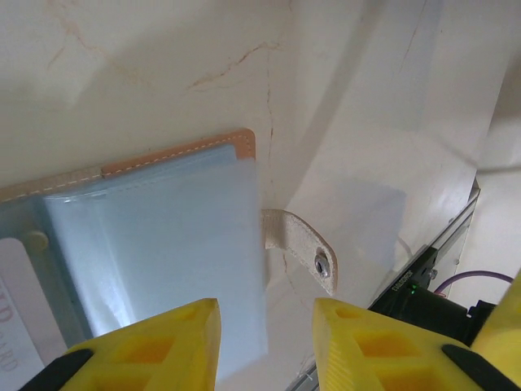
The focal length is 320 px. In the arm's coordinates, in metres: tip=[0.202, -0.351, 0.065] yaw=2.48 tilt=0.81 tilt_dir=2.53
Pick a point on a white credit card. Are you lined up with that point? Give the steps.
White credit card: pixel (20, 318)
Going straight down, the gripper lands at: (193, 264)
Error right in the image ≈ -0.051 m
Error up in the image ≈ 0.011 m, after correcting for the viewing angle (in raw pixels, the point is below the landing spot)
Image right, in the arm's axes = (cos(yaw), sin(yaw)) = (cos(2.48), sin(2.48)) = (-0.789, 0.614)
Image up, in the arm's axes = (-sin(yaw), cos(yaw)) = (-0.614, -0.789)
Move = error right × image right + error up × image up = -0.051 × (-0.789, 0.614) + 0.011 × (-0.614, -0.789) = (0.033, -0.040) m
New position = tip + move = (0.202, -0.351) + (0.033, -0.040) = (0.235, -0.391) m
Length of the move = √(0.033² + (-0.040)²) = 0.052 m
Lined up (within 0.02 m)? 0.052 ≥ 0.02, so no
